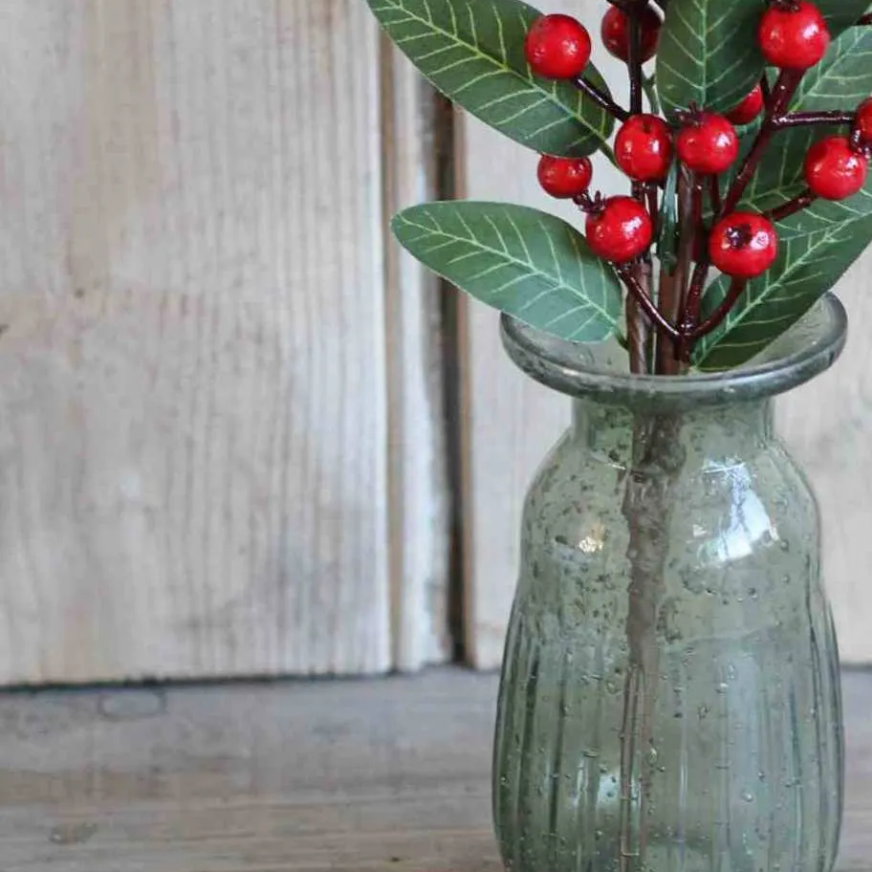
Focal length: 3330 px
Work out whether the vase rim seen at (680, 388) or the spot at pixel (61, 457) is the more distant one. spot at pixel (61, 457)
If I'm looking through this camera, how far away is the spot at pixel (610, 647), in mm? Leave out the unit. 729
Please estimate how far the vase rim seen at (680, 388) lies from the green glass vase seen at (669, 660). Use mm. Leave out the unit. 67
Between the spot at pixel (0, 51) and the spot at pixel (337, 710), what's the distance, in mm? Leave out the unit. 189
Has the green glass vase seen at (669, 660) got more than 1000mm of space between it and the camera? No
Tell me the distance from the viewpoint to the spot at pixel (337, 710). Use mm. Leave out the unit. 858
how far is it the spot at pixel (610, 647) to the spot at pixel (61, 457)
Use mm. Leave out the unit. 195
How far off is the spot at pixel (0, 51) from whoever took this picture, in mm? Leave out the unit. 824
